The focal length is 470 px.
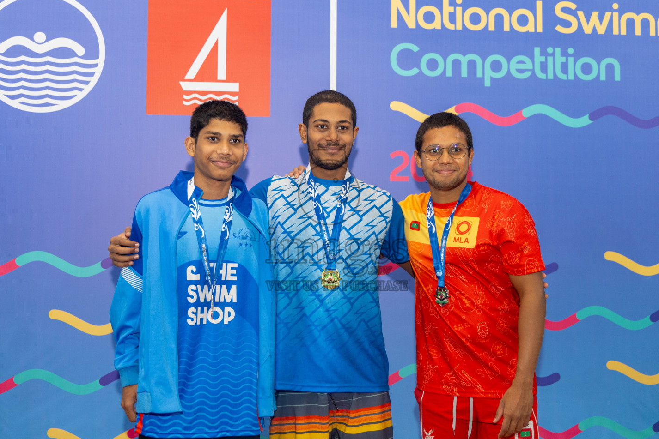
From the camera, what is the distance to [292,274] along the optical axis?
1.95 metres

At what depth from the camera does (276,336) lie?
6.36 feet

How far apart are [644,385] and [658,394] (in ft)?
0.37

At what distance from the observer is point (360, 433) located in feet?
6.29

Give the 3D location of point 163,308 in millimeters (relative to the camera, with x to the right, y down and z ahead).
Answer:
(-592, 317, 1697)

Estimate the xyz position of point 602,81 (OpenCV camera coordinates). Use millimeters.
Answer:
(1788, -903, 3061)

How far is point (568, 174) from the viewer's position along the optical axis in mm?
3045

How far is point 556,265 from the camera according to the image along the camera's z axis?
3.03 m

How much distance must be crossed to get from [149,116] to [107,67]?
38 cm

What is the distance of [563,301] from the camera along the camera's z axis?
3007 millimetres

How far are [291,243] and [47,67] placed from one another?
2036mm

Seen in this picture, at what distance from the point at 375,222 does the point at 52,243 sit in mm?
2030

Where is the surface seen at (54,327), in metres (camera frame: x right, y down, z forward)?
(-1.63, 0.64, 2.83)

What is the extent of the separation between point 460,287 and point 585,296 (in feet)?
5.25

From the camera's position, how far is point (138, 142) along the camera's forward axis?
289 cm

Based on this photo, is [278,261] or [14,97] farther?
[14,97]

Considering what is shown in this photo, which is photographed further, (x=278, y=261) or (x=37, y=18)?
(x=37, y=18)

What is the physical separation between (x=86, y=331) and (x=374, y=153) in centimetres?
205

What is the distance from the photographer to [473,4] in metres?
3.00

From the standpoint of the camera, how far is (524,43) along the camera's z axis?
3.02 meters

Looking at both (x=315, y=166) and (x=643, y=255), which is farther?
(x=643, y=255)
